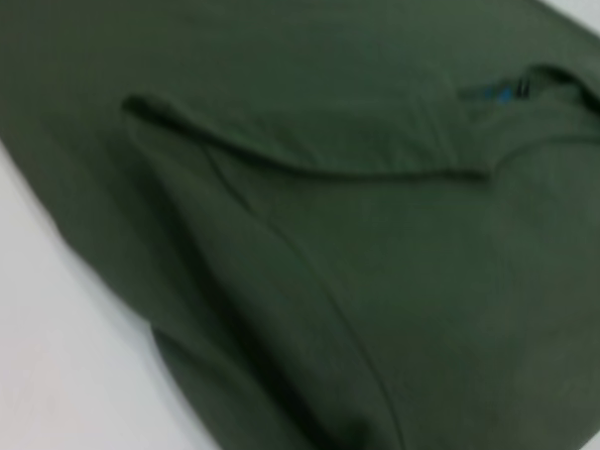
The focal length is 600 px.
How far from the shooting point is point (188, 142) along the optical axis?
29.2cm

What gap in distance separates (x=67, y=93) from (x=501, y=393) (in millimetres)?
238

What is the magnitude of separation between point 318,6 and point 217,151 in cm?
19.4

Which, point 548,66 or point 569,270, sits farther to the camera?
point 548,66

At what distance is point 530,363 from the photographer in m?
0.257

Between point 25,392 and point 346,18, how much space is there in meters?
0.339

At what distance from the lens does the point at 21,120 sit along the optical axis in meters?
0.272

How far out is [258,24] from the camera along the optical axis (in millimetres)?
394

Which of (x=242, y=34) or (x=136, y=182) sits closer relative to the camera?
(x=136, y=182)

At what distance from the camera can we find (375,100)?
14.52 inches

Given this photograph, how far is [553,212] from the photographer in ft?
1.108

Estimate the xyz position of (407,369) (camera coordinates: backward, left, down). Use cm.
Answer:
(-23.5, -4.1, 5.6)

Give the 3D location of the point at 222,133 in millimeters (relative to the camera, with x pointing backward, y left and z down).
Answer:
(-304, 39, -46)

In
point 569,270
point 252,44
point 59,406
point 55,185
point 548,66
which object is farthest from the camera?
point 548,66

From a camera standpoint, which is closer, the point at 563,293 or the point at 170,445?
the point at 170,445

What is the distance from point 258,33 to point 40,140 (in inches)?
6.70

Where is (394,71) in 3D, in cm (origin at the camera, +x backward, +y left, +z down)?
(-40.2, -6.2, -10.1)

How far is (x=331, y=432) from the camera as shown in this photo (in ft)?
0.689

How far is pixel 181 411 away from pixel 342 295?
0.082m

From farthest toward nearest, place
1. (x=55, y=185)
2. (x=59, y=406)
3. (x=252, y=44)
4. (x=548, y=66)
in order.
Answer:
(x=548, y=66) > (x=252, y=44) > (x=55, y=185) > (x=59, y=406)

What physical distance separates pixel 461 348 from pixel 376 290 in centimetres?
4.1

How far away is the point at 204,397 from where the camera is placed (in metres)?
0.206

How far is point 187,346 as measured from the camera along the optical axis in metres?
0.216
